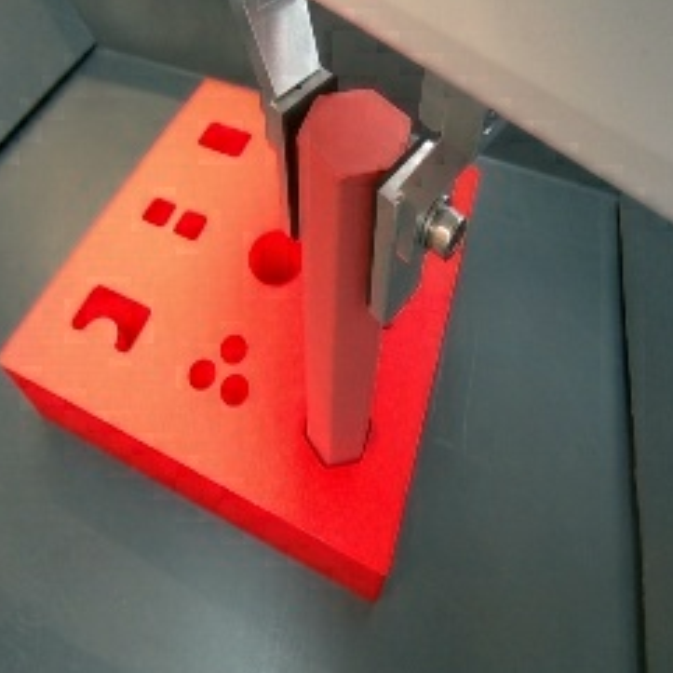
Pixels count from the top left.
Pixel column 568, row 607 has a depth from the camera of 231 mm.
The distance between the lens and pixel column 610, row 297 is 327 mm.
Measured in 3D, the distance from pixel column 328, row 635 to pixel column 498, row 255 is 241 mm.
Along the camera's viewing axis, pixel column 506, row 280 is 331 mm out.
The depth at pixel column 48, row 512 is 241 mm.
The depth at pixel column 328, row 635 is 220 mm.
The real-world distance between pixel column 48, row 512 and pixel column 506, row 280 is approximately 324 mm.
